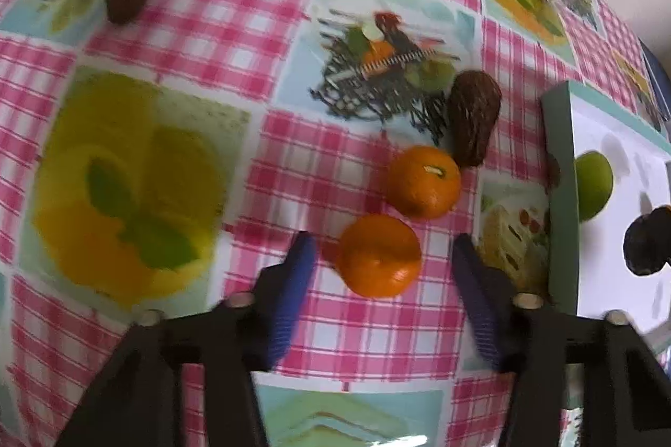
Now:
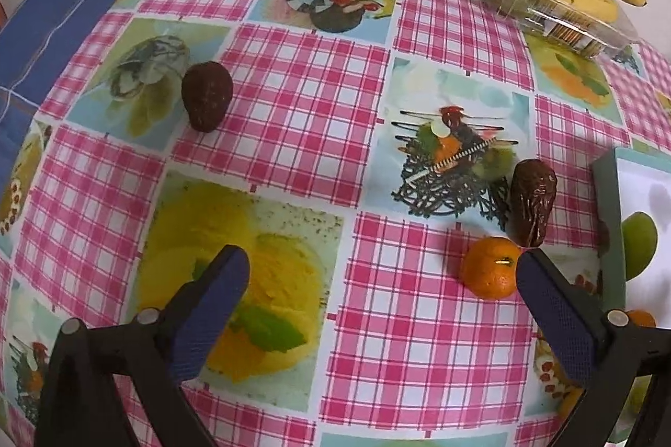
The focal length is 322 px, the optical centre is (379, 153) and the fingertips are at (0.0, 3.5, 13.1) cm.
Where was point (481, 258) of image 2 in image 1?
[407, 165]
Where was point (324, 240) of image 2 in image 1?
[227, 137]
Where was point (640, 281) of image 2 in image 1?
[594, 225]
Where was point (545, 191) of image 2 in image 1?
[487, 103]
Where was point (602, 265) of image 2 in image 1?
[551, 204]
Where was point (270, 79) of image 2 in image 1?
out of view
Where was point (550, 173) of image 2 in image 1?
[494, 87]
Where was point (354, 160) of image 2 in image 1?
[271, 53]
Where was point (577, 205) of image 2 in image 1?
[523, 134]
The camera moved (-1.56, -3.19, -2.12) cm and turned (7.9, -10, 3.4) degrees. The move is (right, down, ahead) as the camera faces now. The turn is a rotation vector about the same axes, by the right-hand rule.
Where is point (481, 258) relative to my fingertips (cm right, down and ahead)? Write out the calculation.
In image 1: (407, 165)
Lens distortion: too large to triangulate
Depth by eye ≈ 15.7 cm
Right of the camera ≈ 5.4 cm
Down from the camera ≈ 5.5 cm
Offset = (right, down, depth) - fingertips = (5.4, 5.5, 15.7) - (0.0, 3.5, 13.1) = (5.4, 2.0, 2.6) cm
Would closing now pinch that exact spot? no
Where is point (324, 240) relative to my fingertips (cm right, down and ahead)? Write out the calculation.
In image 1: (227, 137)
Lens distortion: too large to triangulate
Depth by eye ≈ 16.9 cm
Right of the camera ≈ -3.0 cm
Down from the camera ≈ 4.8 cm
Offset = (right, down, depth) - fingertips = (-3.0, 4.8, 16.9) - (0.0, 3.5, 13.1) = (-3.0, 1.3, 3.8) cm
Would closing now pinch that exact spot? no
